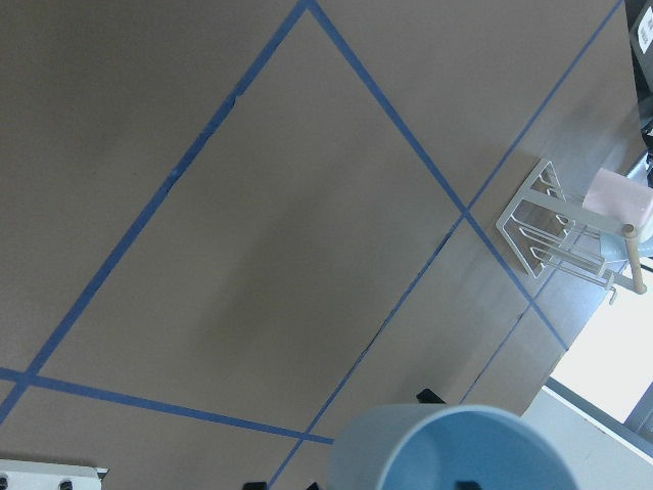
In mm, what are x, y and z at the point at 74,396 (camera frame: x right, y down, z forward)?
(-228, 137, 428)

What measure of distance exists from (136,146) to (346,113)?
0.210 meters

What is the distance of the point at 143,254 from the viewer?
412mm

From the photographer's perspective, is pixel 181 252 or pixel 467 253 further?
pixel 467 253

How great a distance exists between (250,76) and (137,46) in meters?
0.095

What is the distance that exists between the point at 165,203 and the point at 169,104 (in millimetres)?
82

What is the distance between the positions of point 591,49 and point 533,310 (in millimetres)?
525

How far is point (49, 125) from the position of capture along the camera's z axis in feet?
1.080

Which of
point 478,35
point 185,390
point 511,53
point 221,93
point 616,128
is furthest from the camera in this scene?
point 616,128

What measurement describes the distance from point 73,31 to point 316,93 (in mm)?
208

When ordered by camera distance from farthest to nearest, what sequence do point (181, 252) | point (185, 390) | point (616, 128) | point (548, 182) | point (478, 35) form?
point (616, 128)
point (548, 182)
point (478, 35)
point (185, 390)
point (181, 252)

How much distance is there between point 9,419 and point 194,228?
223 mm

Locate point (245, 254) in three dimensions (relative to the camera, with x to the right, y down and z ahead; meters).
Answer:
(-0.081, 0.009, 0.479)

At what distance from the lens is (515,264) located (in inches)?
33.75

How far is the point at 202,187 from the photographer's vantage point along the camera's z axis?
1.377ft

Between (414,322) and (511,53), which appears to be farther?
(414,322)

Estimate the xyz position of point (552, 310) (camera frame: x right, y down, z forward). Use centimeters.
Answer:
(50.8, 14.7, 106.7)

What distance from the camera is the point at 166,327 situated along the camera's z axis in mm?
458

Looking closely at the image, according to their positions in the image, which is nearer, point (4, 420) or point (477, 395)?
point (4, 420)

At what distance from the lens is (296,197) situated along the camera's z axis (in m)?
0.488

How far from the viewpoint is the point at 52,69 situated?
12.46 inches

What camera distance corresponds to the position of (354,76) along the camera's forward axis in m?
0.468

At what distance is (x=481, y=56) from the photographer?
568 millimetres
